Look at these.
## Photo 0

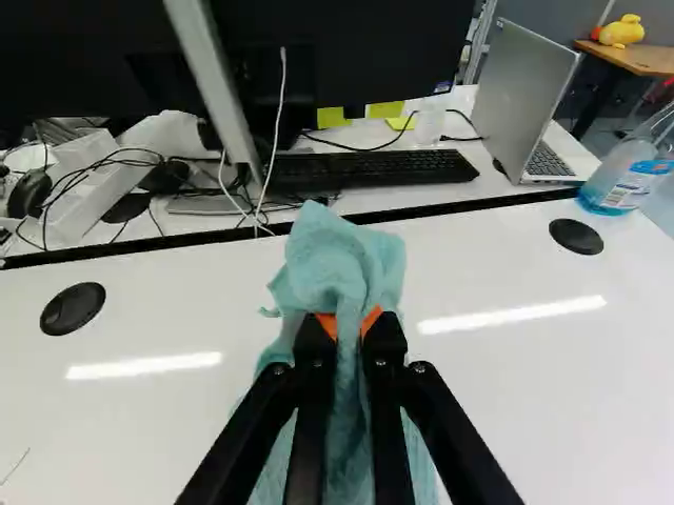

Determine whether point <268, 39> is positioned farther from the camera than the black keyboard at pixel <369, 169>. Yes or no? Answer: no
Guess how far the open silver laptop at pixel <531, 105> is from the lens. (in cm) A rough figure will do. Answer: 46 cm
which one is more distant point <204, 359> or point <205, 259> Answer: point <205, 259>
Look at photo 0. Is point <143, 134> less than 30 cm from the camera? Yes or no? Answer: no
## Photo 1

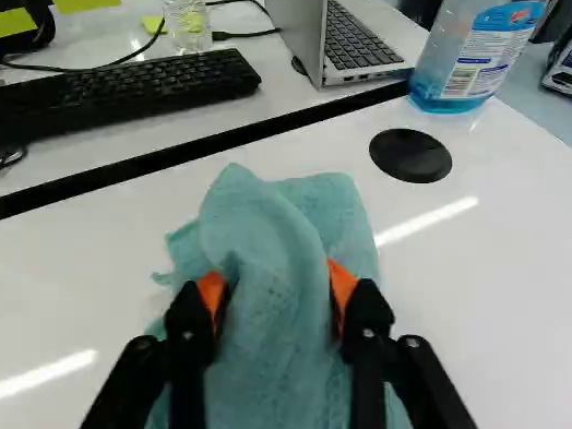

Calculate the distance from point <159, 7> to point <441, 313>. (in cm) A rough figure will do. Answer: 72 cm
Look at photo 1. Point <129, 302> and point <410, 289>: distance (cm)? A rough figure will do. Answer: 23 cm
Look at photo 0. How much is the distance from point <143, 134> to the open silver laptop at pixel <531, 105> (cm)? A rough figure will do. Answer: 78 cm
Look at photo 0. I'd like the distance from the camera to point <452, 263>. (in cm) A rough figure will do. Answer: 41 cm
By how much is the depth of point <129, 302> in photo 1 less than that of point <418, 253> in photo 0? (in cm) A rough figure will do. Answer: 23 cm
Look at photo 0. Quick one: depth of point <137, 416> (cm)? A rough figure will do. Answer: 28 cm
